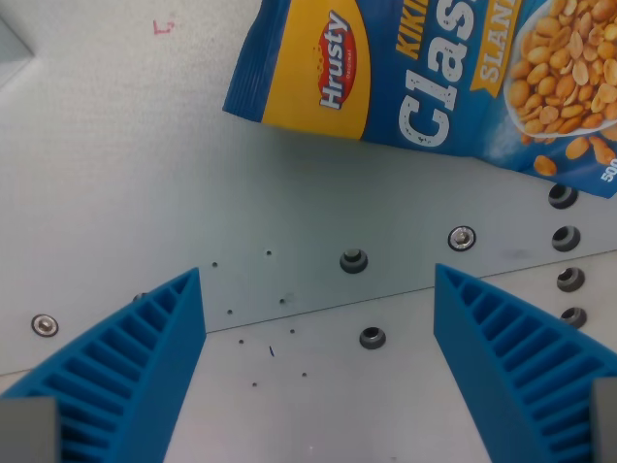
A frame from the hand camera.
(1) I need to know if the grey metal table seen at (115,174) is closer than 20 cm to the camera.
Solution: No.
(2) Tell me the distance from the viewpoint to the spot at (98,306). Report lengths in centimeters. Leave out the unit.
Solution: 38.1
(3) Which one's nearer, the spot at (146,116) or the spot at (210,419)?
Solution: spot at (146,116)
